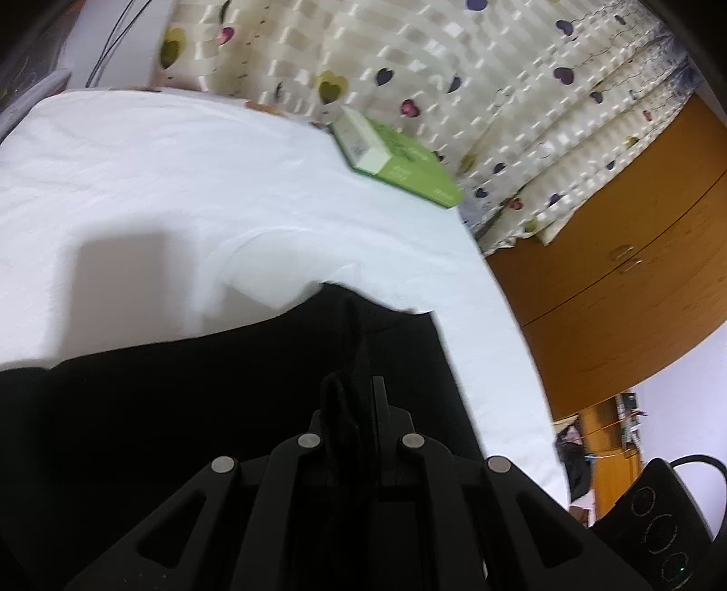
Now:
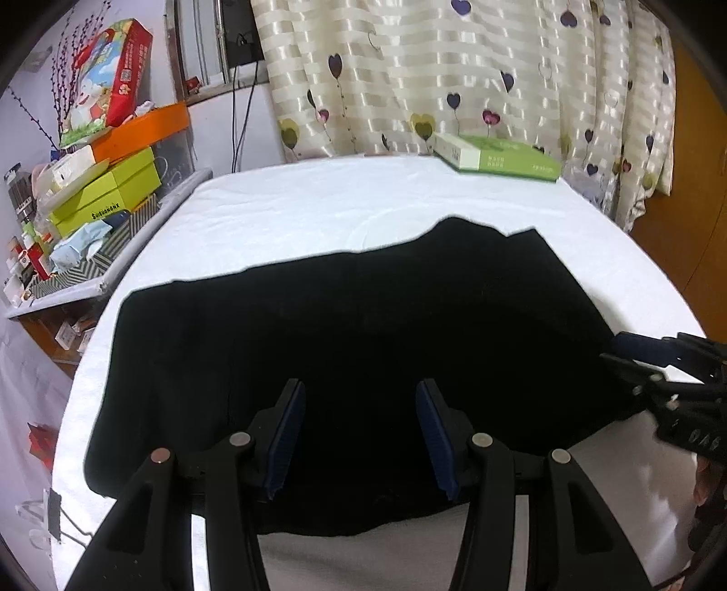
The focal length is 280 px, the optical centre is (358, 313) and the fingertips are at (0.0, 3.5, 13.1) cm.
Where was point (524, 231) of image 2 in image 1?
[416, 314]
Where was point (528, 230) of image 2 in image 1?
[421, 313]
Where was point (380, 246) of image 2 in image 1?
[229, 323]
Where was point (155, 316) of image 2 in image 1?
out of view
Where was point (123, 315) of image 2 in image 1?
out of view
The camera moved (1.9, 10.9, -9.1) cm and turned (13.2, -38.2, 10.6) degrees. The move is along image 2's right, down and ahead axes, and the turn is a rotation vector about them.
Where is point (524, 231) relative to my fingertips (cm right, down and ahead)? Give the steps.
In image 1: (416, 314)
Lens distortion: too large to triangulate
Depth ≈ 24.1 cm
Right of the camera ≈ 17.0 cm
Down from the camera ≈ -8.3 cm
From the fingertips = (right, down, depth) − fingertips = (17.0, -8.3, 24.1) − (0.0, 3.5, 13.1) = (17.0, -11.8, 11.0) cm
Would closing now pinch that exact spot? no
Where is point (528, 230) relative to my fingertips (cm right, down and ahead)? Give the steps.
In image 1: (421, 313)
Lens distortion: too large to triangulate
Depth ≈ 24.3 cm
Right of the camera ≈ 17.7 cm
Down from the camera ≈ -8.6 cm
From the fingertips = (right, down, depth) − fingertips = (17.7, -8.6, 24.3) − (0.0, 3.5, 13.1) = (17.7, -12.1, 11.2) cm
Would closing now pinch that exact spot? no
